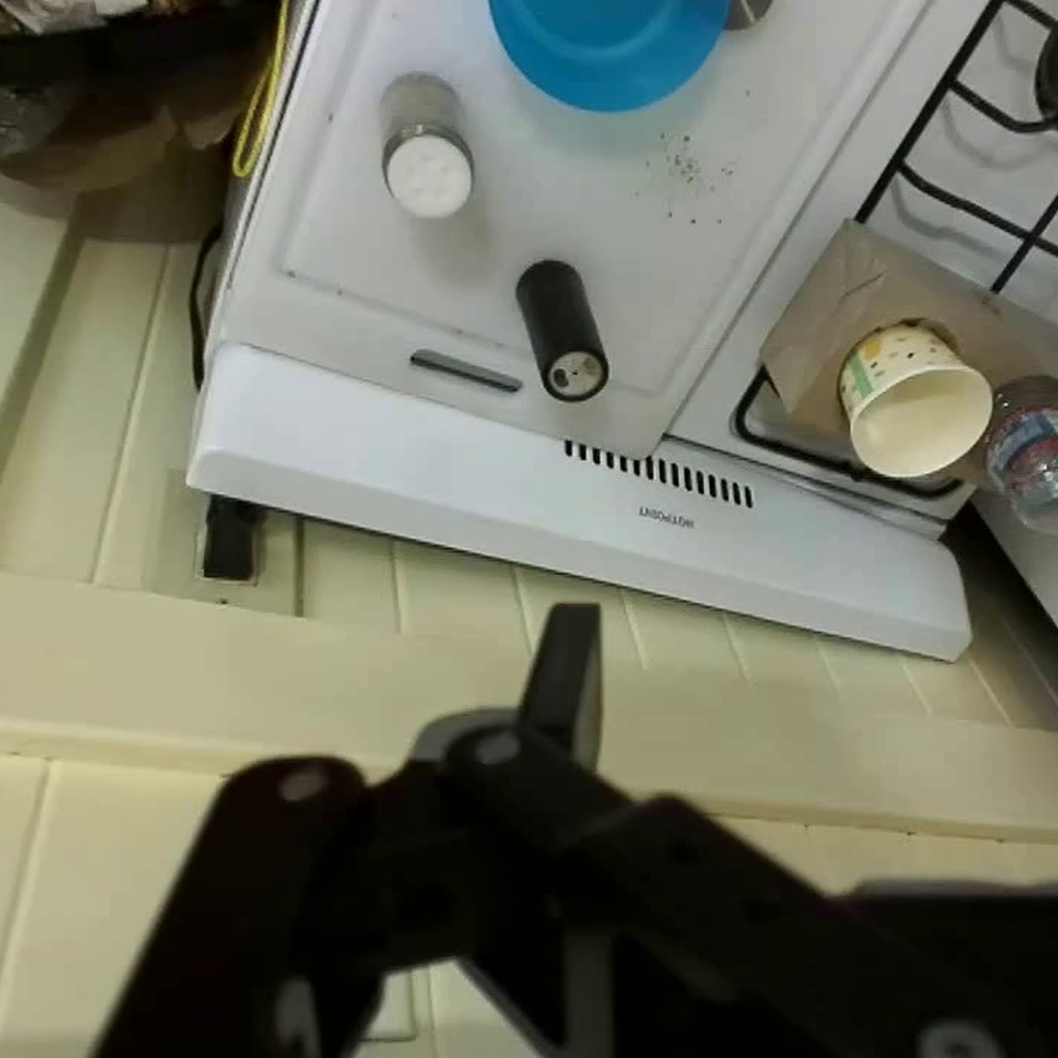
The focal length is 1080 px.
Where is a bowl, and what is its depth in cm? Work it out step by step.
Location: (612, 46)
Endpoints: (509, 56), (709, 56)
Apparent size = 709 − 509 = 200 px
Real size ≈ 10.1 cm
Distance from the camera = focal length × real size ÷ apparent size = 1080 × 10.1 ÷ 200 = 54.5 cm
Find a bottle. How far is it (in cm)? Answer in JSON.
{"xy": [423, 149], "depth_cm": 50.1}
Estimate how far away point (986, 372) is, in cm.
70.6
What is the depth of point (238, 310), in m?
0.625
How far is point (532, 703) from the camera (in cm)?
12.8
